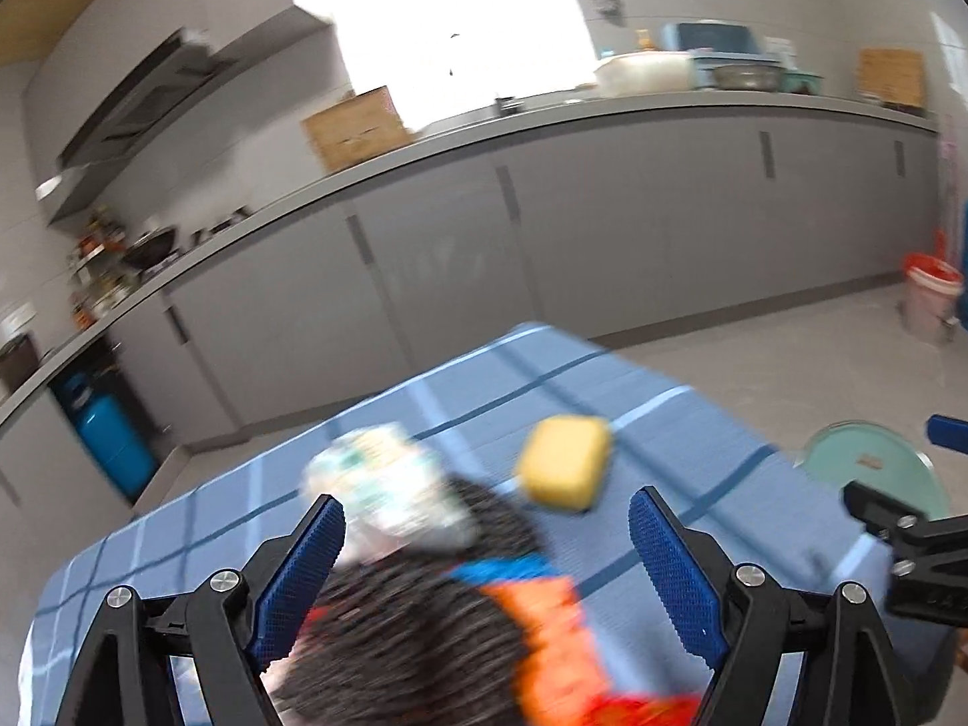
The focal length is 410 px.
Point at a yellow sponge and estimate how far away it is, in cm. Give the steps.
Location: (565, 459)
Edge pixels: (522, 447), (606, 472)
Size in pixels = sqrt((606 - 522)^2 + (472 - 447)^2) = 88 px
Actual size ≈ 6.2 cm
Distance from the camera = focal length * actual size / size in pixels = 410 * 6.2 / 88 = 28.9 cm
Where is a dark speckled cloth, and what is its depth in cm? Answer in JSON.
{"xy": [408, 649], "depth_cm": 15.0}
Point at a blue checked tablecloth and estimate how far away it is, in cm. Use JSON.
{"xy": [655, 429], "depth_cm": 30.3}
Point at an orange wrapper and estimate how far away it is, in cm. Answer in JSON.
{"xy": [555, 649], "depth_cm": 15.8}
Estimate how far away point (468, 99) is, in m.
1.31
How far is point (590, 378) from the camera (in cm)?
38.4
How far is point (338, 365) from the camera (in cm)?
130.6
